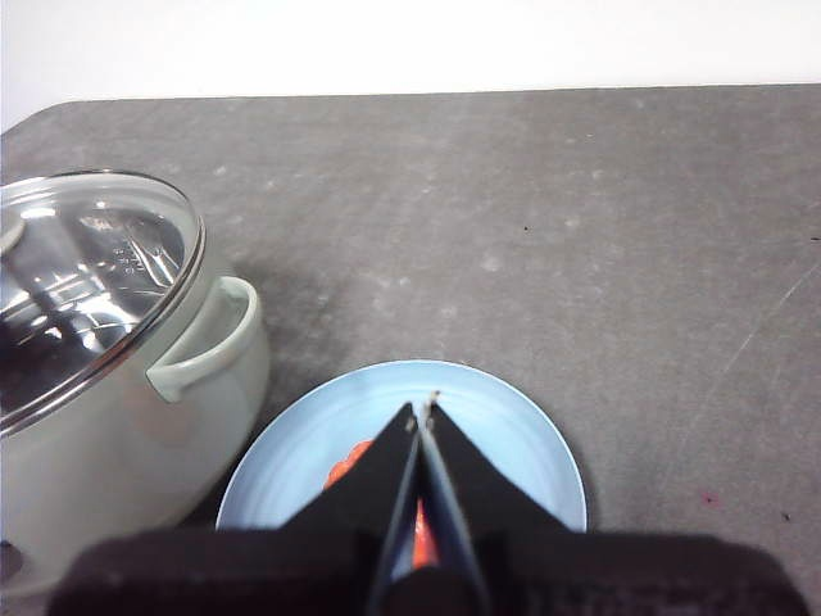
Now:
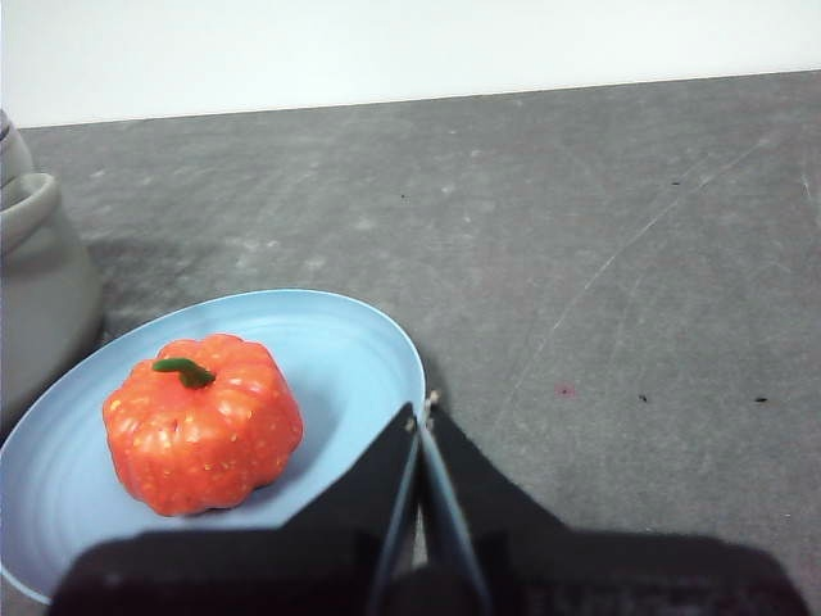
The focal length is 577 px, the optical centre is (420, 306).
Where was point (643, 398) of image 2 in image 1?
[786, 517]
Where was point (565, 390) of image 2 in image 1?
[709, 498]
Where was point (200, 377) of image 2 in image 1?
hidden
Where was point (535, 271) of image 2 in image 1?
[671, 344]
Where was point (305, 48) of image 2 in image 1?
[416, 33]
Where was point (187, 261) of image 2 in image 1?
[327, 295]
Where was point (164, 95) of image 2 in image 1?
[271, 74]
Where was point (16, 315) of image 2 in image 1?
[223, 404]
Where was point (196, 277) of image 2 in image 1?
[338, 317]
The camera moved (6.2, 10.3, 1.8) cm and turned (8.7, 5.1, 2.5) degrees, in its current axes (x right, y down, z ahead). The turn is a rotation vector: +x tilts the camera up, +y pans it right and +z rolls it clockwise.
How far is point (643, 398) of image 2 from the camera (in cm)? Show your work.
Same point in image 1: (786, 517)
Lens distortion: small
With the camera's turn undone = (786, 517) rotated by (-8.7, -5.1, -2.5) degrees = (749, 593)
Shift in y = 593 - 398 = 195 px
Pixels from centre = 593 - 306 = 287 px
Depth = (focal length · move down - pixels from centre · move ahead) / shift = (577 · 10.3 - 287 · 1.8) / 195 = (5943.1 - 516.6) / 195 = 5426.5 / 195 = 27.8 cm
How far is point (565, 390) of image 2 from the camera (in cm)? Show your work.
Same point in image 1: (709, 498)
Lens distortion: small
With the camera's turn undone = (709, 498) rotated by (-8.7, -5.1, -2.5) degrees = (673, 578)
Shift in y = 578 - 390 = 188 px
Pixels from centre = 578 - 306 = 272 px
Depth = (focal length · move down - pixels from centre · move ahead) / shift = (577 · 10.3 - 272 · 1.8) / 188 = (5943.1 - 489.6) / 188 = 5453.5 / 188 = 29.0 cm
